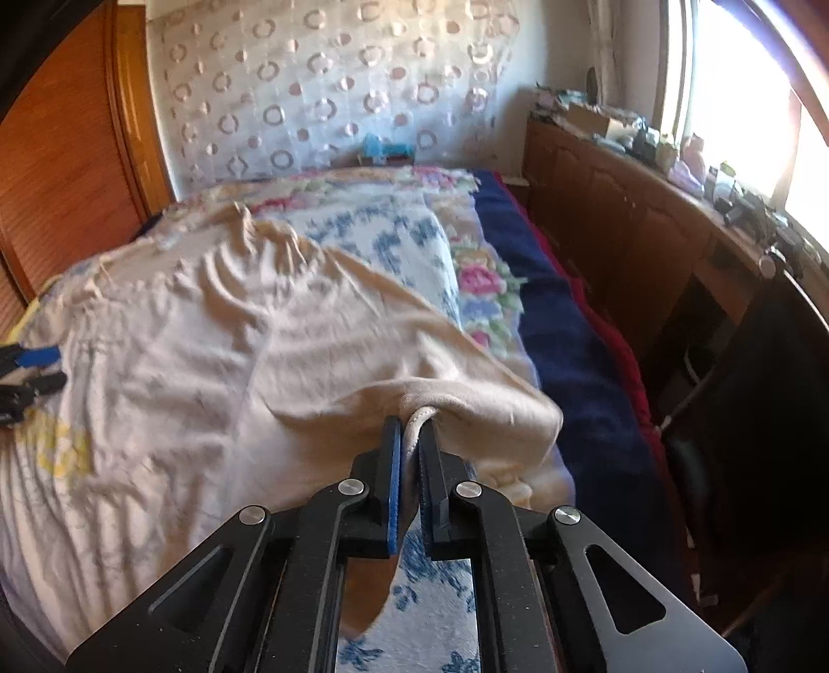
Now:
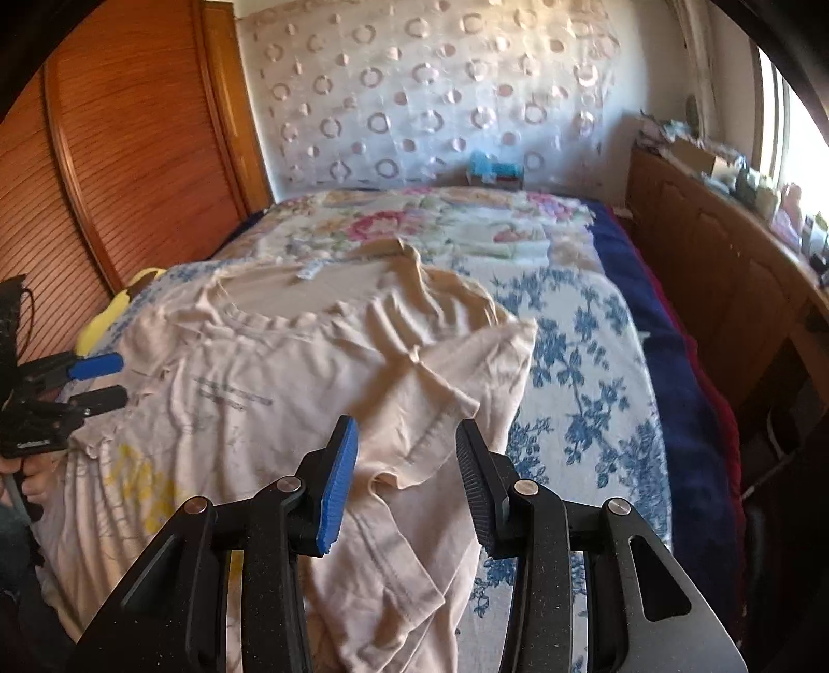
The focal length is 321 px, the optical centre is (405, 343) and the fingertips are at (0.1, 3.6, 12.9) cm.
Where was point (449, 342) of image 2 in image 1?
[256, 275]
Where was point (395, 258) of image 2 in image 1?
[232, 219]
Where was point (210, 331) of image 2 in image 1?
[92, 304]
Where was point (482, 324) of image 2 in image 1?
[284, 255]
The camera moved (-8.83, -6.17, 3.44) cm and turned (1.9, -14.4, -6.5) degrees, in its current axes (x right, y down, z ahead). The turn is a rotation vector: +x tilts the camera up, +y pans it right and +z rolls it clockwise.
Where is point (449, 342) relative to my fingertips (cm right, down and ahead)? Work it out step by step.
In image 1: (256, 275)
Lens distortion: too large to triangulate
Depth ≈ 22.9 cm
Right of the camera = (x − centre x) × depth / focal length = (449 − 405) × 22.9 / 321 = 3.1 cm
Down from the camera = (y − centre y) × depth / focal length = (342 − 343) × 22.9 / 321 = -0.1 cm
Offset = (right, down, depth) − fingertips = (3.1, -0.1, 22.9) − (0.1, 3.6, 12.9) = (3.0, -3.7, 10.0) cm
If I closed now, would that point be between the fingertips? no
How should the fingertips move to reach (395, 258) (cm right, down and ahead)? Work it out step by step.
In image 1: (232, 219)
Lens distortion: too large to triangulate
Depth ≈ 32.0 cm
Right of the camera ≈ -1.1 cm
Down from the camera ≈ -8.7 cm
Offset = (right, down, depth) − fingertips = (-1.1, -8.7, 32.0) − (0.1, 3.6, 12.9) = (-1.2, -12.3, 19.1) cm
If I closed now, would that point be between the fingertips? no
